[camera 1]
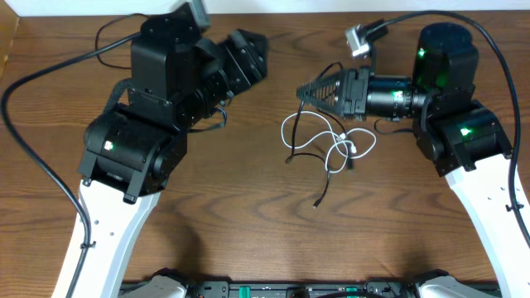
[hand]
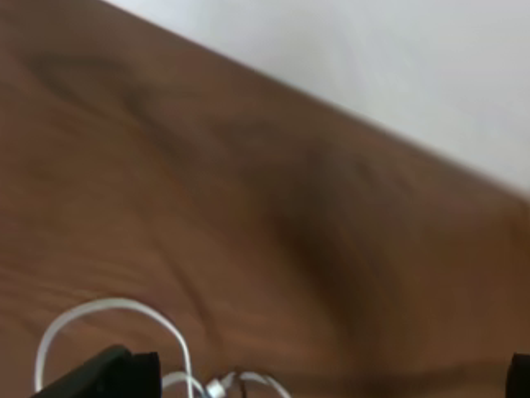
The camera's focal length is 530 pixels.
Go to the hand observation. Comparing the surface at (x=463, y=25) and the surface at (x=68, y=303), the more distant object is the surface at (x=463, y=25).
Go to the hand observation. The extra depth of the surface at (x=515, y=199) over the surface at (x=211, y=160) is 0.376 metres.
